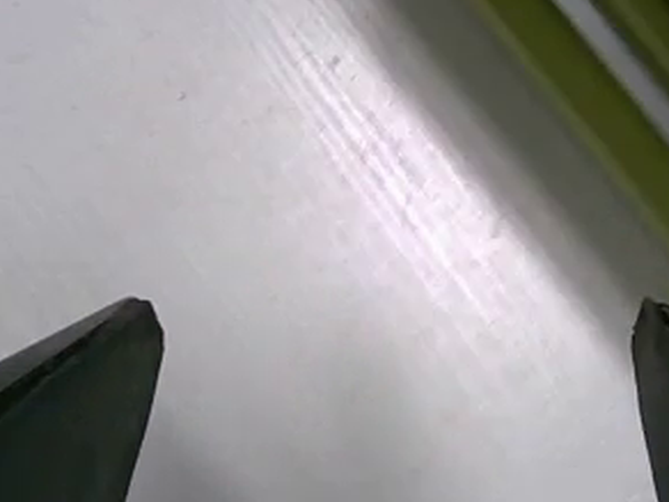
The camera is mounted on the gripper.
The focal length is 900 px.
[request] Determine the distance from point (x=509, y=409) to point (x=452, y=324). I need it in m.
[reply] The distance is about 0.035 metres.
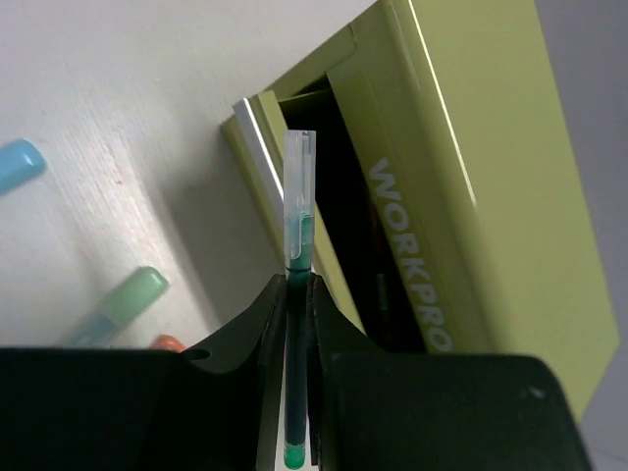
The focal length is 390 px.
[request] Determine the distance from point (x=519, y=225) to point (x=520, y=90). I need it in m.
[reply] The distance is about 0.083 metres.
